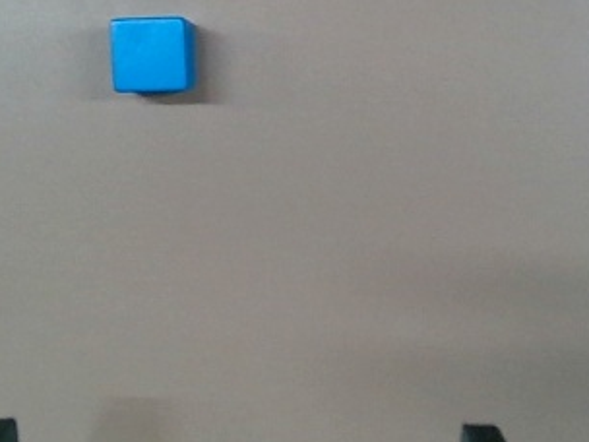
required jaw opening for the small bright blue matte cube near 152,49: 5.5 centimeters
